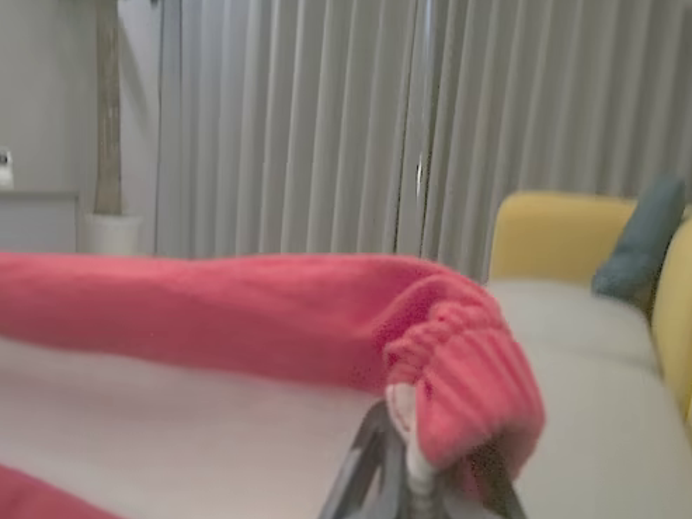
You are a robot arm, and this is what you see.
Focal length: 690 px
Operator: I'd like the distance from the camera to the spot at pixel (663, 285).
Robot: approximately 191.9 centimetres
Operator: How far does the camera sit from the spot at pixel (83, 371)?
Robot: approximately 13.4 centimetres
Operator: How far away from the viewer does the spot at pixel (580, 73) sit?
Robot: approximately 338.5 centimetres
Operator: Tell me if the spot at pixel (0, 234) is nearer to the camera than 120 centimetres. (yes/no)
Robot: no
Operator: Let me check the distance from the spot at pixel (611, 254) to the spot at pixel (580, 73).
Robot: approximately 145.8 centimetres
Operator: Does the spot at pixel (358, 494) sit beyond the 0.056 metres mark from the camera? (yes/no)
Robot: yes
